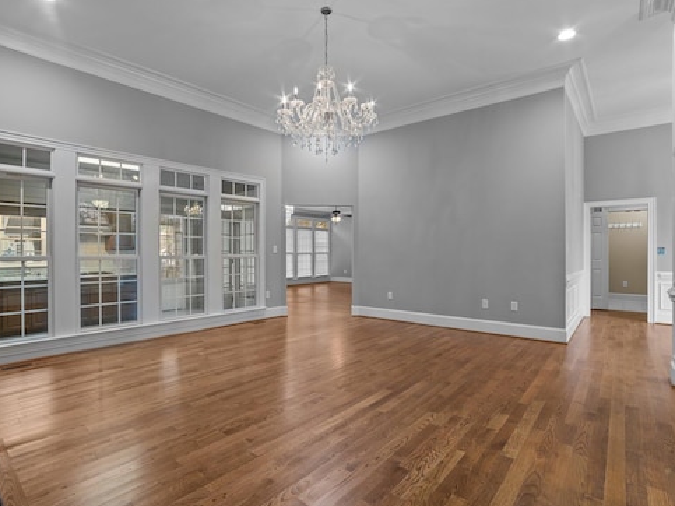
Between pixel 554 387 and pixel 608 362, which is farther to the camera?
pixel 608 362

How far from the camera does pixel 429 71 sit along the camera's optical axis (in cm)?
494

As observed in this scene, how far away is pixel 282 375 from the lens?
3631 mm

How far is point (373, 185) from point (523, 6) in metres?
3.47

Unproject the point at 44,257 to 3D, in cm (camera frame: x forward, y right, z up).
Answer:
(412, -332, -5)

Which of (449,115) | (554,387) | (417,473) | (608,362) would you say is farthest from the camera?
(449,115)

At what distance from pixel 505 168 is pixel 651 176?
2.93 metres

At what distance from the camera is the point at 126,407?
112 inches

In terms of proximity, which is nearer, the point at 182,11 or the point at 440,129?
the point at 182,11

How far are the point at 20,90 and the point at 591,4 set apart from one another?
232 inches

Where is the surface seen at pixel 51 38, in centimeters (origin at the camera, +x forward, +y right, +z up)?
(393, -314, 235)

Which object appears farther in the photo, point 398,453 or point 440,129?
point 440,129

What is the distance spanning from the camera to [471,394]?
3.23 meters

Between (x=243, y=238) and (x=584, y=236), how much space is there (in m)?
5.96

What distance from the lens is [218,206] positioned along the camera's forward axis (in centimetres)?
580

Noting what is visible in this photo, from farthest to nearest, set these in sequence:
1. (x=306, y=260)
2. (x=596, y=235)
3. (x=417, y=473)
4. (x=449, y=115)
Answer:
(x=306, y=260) > (x=596, y=235) > (x=449, y=115) > (x=417, y=473)

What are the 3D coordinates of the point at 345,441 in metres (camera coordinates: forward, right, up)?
(2.42, 0.04, -1.18)

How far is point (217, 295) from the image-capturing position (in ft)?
19.1

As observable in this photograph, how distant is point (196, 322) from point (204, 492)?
3.90 m

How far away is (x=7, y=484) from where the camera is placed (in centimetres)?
190

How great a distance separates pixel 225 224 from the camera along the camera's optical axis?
6.05 m

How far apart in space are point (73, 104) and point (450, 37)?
4403 millimetres

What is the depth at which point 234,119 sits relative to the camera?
5.97m
